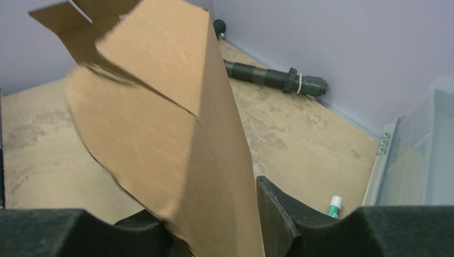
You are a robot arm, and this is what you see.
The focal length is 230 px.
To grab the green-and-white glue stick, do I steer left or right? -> right
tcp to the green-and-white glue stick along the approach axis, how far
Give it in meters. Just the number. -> 0.097
